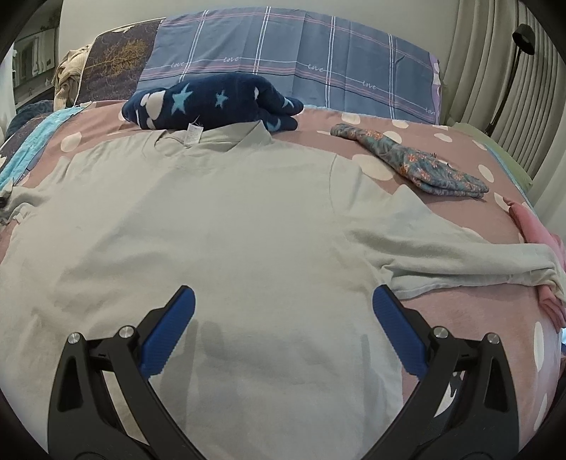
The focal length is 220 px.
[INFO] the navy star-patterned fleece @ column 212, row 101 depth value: 26.5cm
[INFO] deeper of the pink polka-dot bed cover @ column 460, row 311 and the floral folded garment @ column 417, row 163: the floral folded garment
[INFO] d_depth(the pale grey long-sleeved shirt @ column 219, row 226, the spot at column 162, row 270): 3.6cm
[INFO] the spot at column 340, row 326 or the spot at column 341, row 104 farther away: the spot at column 341, row 104
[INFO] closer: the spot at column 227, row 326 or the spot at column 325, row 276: the spot at column 227, row 326
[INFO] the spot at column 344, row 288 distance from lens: 14.5cm
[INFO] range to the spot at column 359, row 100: 77.0cm
